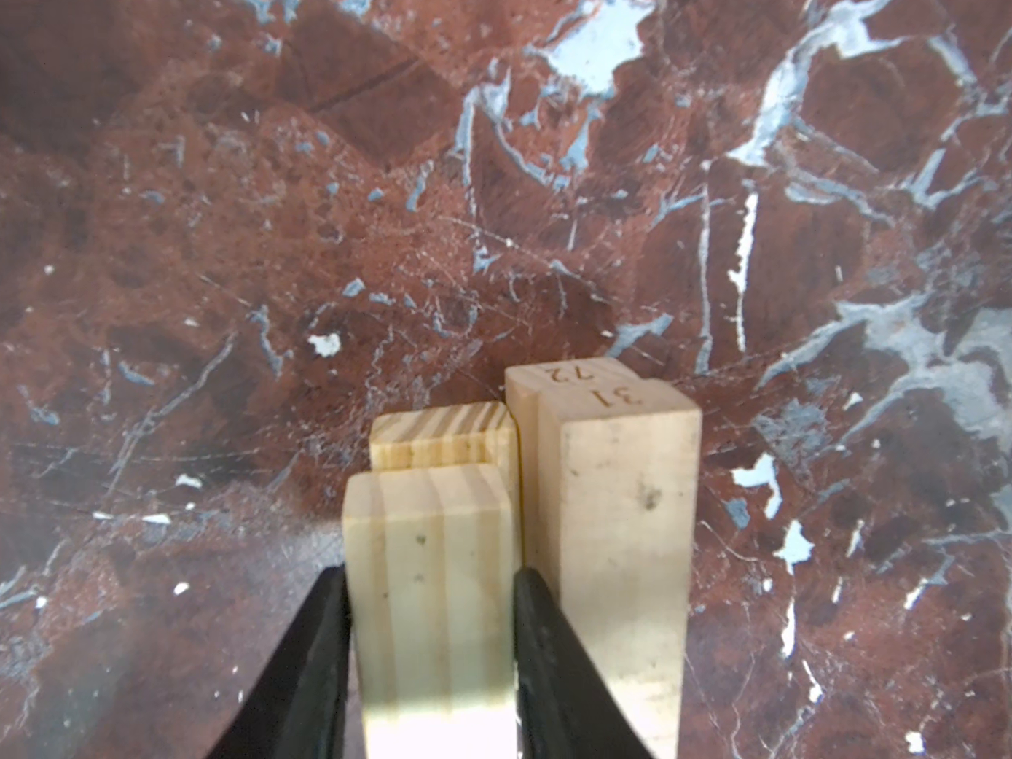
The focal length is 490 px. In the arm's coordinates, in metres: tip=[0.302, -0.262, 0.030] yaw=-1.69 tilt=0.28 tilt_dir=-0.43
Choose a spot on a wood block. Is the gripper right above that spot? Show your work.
Wood block: pixel (434, 604)
Spot straight below the gripper: (433, 604)
Error right in the image ≈ -0.001 m
Error up in the image ≈ 0.009 m
Image right, in the arm's axes = (cos(yaw), sin(yaw)) = (cos(-1.69), sin(-1.69)) = (-0.119, -0.993)
Image up, in the arm's axes = (-sin(yaw), cos(yaw)) = (0.993, -0.119)
Move = error right × image right + error up × image up = -0.001 × (-0.119, -0.993) + 0.009 × (0.993, -0.119) = (0.009, 0.000) m
Goal = tip + move = (0.302, -0.262) + (0.009, 0.000) = (0.311, -0.262) m
Length of the move = √(0.009² + 0.000²) = 0.009 m
Lined up (within 0.02 m)? 0.009 < 0.02, so yes
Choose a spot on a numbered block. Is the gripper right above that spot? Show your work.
Numbered block: pixel (613, 528)
Spot straight below the gripper: (433, 604)
Error right in the image ≈ 0.031 m
Error up in the image ≈ 0.019 m
Image right, in the arm's axes = (cos(yaw), sin(yaw)) = (cos(-1.69), sin(-1.69)) = (-0.119, -0.993)
Image up, in the arm's axes = (-sin(yaw), cos(yaw)) = (0.993, -0.119)
Move = error right × image right + error up × image up = 0.031 × (-0.119, -0.993) + 0.019 × (0.993, -0.119) = (0.015, -0.033) m
Goal = tip + move = (0.302, -0.262) + (0.015, -0.033) = (0.317, -0.295) m
Length of the move = √(0.015² + (-0.033)²) = 0.036 m
Lined up (within 0.02 m)? 0.036 ≥ 0.02, so no
